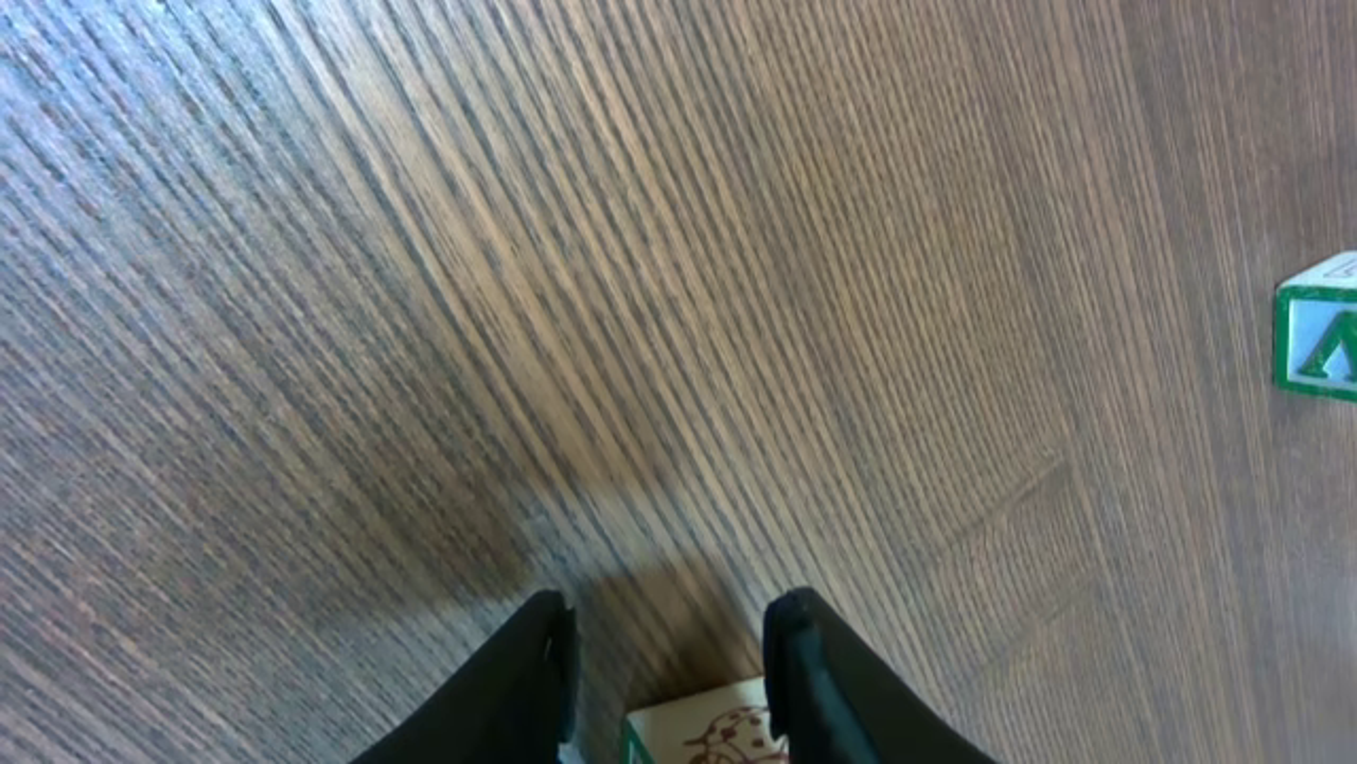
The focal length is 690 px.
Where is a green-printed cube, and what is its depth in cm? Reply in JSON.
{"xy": [1322, 330], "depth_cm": 17.1}
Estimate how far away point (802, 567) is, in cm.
12.8
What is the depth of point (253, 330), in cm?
8.4
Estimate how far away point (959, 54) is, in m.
0.122
